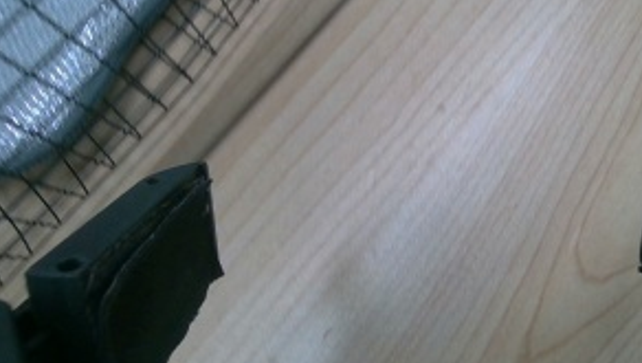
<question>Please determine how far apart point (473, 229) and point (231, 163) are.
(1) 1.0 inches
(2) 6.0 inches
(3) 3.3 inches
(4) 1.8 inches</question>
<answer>3</answer>
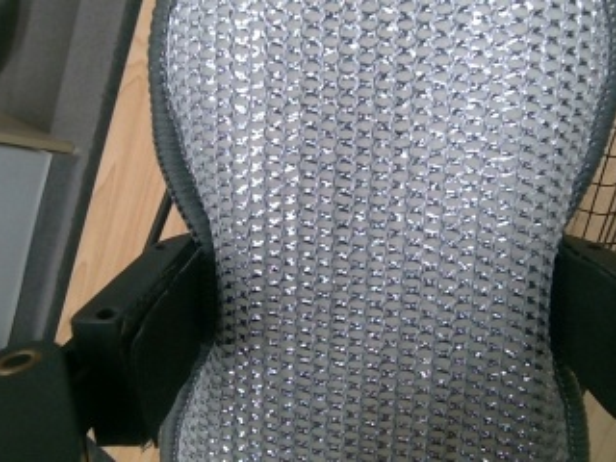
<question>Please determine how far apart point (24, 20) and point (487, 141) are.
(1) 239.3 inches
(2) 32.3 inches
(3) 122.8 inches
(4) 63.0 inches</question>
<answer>4</answer>
